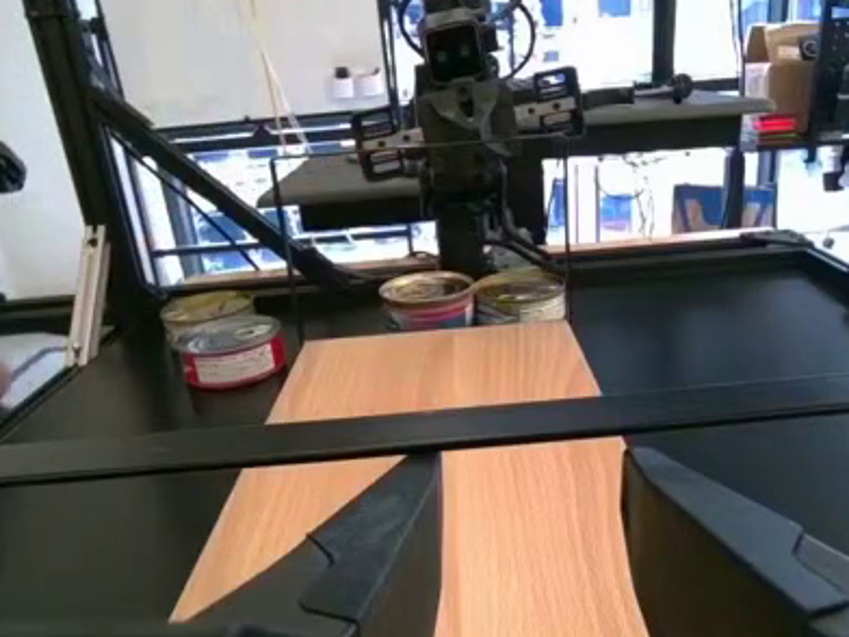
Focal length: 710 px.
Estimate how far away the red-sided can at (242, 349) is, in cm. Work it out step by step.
True span ≈ 8.0 cm
Edges: (183, 365), (282, 340)
Span in pixels = √((282 − 183)² + (365 − 340)²) = 102 px
Distance from the camera = focal length × true span / span in pixels = 710 × 8.0 / 102 = 55.7 cm
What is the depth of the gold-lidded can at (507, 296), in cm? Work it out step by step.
True span ≈ 7.9 cm
Edges: (477, 299), (564, 293)
Span in pixels = √((564 − 477)² + (299 − 293)²) = 87 px
Distance from the camera = focal length × true span / span in pixels = 710 × 7.9 / 87 = 64.5 cm
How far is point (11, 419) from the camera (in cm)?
54.5
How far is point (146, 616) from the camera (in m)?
0.326
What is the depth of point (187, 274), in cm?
81.2
